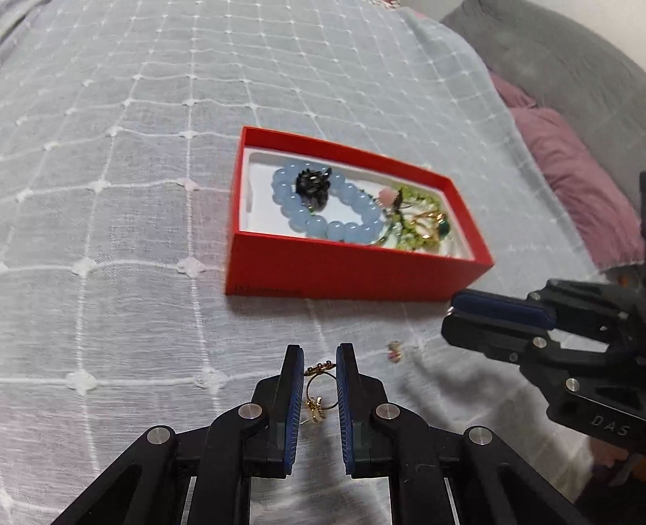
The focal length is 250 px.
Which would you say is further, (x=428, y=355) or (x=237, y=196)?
(x=428, y=355)

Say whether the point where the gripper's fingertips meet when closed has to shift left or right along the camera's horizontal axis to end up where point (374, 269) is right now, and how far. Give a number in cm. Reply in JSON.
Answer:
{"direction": "right", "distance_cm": 3.0}

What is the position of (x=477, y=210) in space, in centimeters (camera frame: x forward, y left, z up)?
(34.2, -20.0, 7.9)

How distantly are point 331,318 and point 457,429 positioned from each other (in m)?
0.119

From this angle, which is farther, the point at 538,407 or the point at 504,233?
the point at 504,233

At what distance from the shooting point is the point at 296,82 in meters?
0.373

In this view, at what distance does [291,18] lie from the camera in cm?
49.5

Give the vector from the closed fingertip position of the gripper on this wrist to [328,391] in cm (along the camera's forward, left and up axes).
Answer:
(2.2, -0.3, -3.1)

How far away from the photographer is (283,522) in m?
0.105

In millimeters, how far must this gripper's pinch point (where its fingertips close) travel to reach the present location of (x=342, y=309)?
62

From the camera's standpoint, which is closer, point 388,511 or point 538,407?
point 388,511

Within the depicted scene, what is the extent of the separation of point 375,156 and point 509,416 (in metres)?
0.235

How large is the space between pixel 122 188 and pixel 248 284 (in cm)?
12.5

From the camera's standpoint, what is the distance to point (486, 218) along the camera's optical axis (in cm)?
33.9

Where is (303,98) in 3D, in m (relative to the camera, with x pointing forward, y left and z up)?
(0.343, 0.026, 0.229)

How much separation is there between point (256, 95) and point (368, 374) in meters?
0.326

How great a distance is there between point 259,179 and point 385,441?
15.7cm

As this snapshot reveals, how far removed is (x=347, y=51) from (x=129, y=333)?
2.225ft

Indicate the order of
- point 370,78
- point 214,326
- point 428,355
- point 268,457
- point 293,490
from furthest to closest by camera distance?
point 370,78, point 428,355, point 214,326, point 293,490, point 268,457

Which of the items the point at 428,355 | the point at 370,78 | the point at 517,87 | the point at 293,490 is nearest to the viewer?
the point at 293,490

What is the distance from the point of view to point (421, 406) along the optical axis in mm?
170

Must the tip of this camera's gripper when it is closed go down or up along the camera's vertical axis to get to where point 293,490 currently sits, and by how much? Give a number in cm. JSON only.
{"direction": "down", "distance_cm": 7.5}

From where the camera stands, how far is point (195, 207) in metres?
0.190

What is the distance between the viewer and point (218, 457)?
0.190 ft

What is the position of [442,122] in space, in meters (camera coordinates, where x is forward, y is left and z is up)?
(0.492, -0.234, 0.290)

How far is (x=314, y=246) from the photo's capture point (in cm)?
14.2

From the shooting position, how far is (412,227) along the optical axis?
0.647ft
